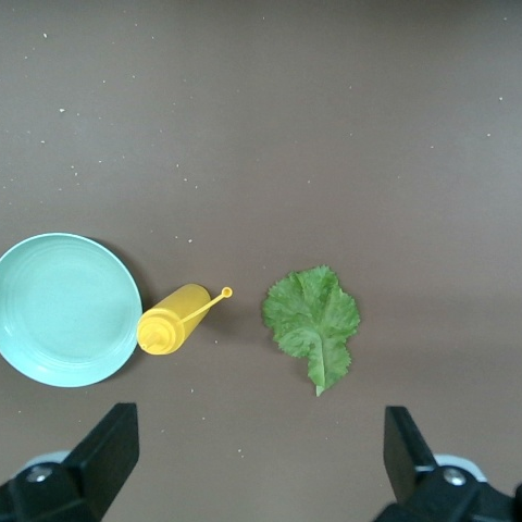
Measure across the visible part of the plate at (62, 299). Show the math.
True span ≈ 19.7 cm
Edge pixels: (49, 384), (74, 235)
Span in the image = sqrt((74 - 49)^2 + (384 - 235)^2) = 151 px
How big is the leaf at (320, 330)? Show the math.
True span ≈ 14.4 cm
Edge pixels: (283, 278), (347, 366)
Span in the image = sqrt((347 - 283)^2 + (366 - 278)^2) = 109 px
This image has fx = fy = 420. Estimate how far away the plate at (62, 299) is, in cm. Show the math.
Distance from the camera = focal length * true span / span in the image = 420 * 19.7 / 151 = 54.8 cm
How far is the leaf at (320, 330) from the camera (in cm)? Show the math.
Distance from the camera = focal length * true span / span in the image = 420 * 14.4 / 109 = 55.5 cm
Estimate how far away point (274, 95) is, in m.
0.515
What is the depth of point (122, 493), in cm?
58.4
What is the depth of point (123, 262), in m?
0.541
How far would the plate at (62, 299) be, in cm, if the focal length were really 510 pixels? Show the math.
Distance from the camera = focal length * true span / span in the image = 510 * 19.7 / 151 = 66.5 cm
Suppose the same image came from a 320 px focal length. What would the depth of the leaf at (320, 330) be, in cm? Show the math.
Distance from the camera = focal length * true span / span in the image = 320 * 14.4 / 109 = 42.3 cm
